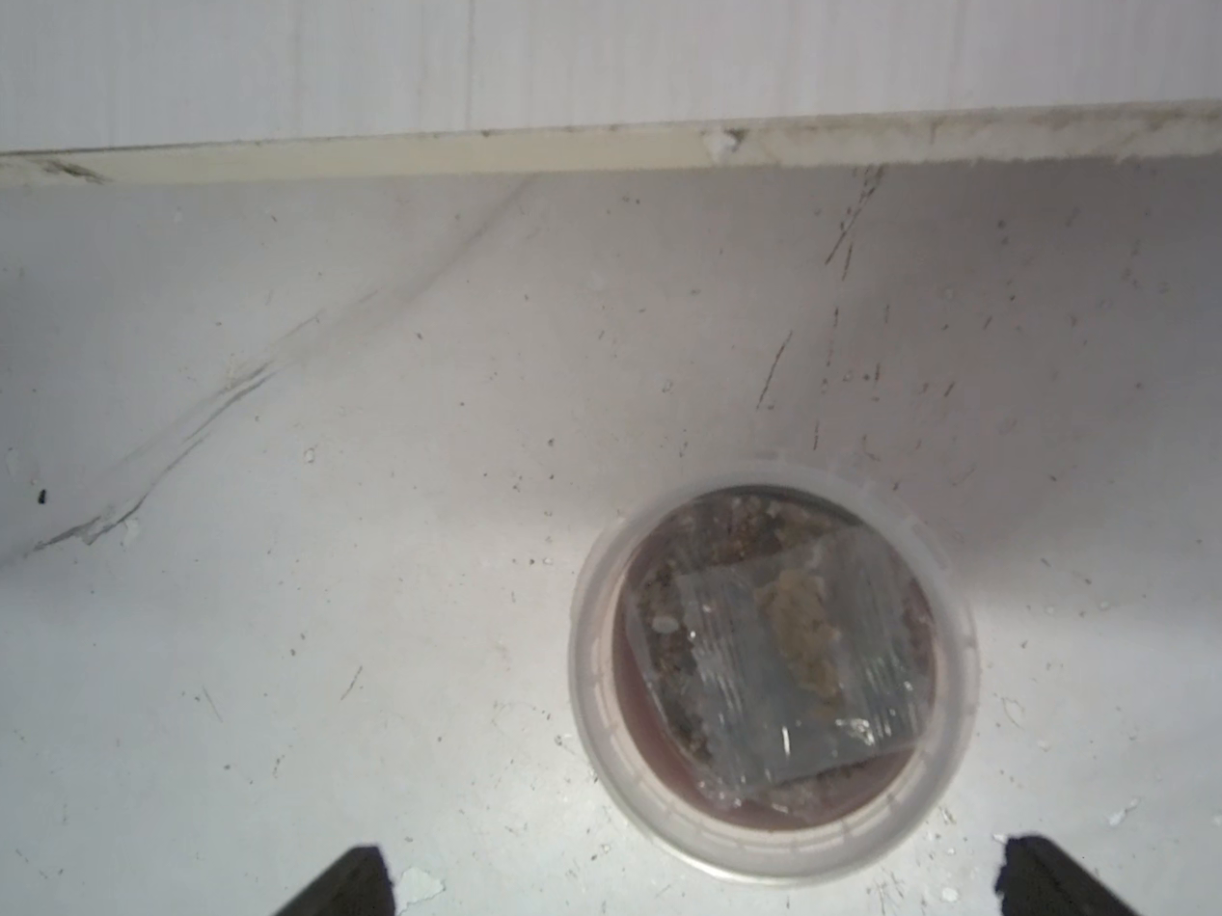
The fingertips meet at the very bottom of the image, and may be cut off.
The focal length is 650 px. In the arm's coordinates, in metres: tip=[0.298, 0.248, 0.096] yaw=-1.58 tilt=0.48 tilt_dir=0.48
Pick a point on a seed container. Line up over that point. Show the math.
Seed container: pixel (773, 683)
Going straight down, the gripper lands at: (724, 807)
Error right in the picture ≈ 0.009 m
Error up in the picture ≈ 0.022 m
Picture right, in the arm's axes = (cos(yaw), sin(yaw)) = (cos(-1.58), sin(-1.58)) = (-0.009, -1.000)
Picture up, in the arm's axes = (-sin(yaw), cos(yaw)) = (1.000, -0.009)
Move = error right · picture right + error up · picture up = 0.009 · (-0.009, -1.000) + 0.022 · (1.000, -0.009) = (0.022, -0.009) m
Target = tip + move = (0.298, 0.248) + (0.022, -0.009) = (0.320, 0.239) m
Length of the move = √(0.022² + (-0.009)²) = 0.024 m
Lined up already (within 0.02 m)? 0.024 ≥ 0.02, so no
